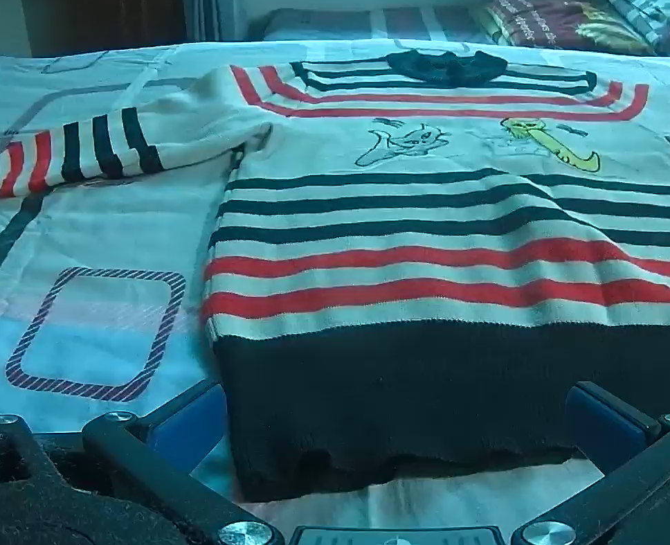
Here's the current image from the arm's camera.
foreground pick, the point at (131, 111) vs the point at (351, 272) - the point at (351, 272)
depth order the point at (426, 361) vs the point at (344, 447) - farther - the point at (426, 361)
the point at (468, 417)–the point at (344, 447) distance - 66 mm
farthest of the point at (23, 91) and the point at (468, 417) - the point at (23, 91)
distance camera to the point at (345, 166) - 439 mm
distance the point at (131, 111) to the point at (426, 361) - 456 mm
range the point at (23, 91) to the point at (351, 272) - 622 mm
